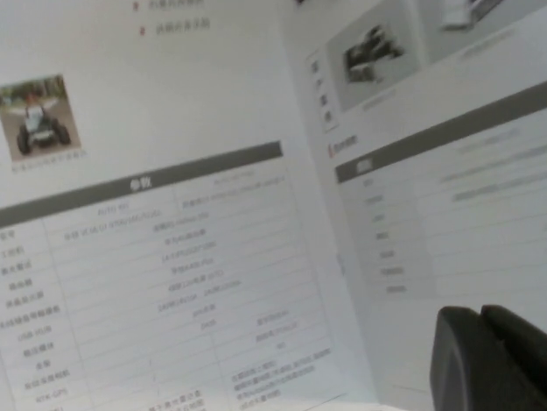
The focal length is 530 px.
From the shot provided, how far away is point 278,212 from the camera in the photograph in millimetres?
276

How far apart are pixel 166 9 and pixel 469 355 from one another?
236 mm

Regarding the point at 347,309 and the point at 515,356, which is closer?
the point at 515,356

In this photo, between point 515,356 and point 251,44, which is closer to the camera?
point 515,356

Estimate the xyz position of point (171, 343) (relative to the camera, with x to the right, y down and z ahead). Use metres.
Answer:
(-0.047, 0.064, 0.246)

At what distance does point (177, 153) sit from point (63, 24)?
80mm

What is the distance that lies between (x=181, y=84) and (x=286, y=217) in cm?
8.6

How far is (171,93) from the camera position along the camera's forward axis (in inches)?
10.48

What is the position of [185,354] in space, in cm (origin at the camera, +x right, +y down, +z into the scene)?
(-4.1, 7.0, 24.7)

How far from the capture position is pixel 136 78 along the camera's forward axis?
10.29 inches

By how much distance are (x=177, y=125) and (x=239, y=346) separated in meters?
0.113

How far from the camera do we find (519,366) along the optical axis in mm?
88

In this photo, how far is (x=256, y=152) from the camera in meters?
0.276

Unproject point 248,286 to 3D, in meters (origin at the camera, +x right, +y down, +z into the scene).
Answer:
(-0.012, 0.041, 0.263)

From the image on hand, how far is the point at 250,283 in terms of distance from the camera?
26.3 centimetres

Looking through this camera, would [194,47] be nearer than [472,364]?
No

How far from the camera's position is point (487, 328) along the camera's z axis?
3.89 inches

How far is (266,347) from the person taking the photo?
260 mm

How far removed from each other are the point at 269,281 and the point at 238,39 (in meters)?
0.127

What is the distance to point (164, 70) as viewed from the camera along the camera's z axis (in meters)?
0.266

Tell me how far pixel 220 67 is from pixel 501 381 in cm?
22.6
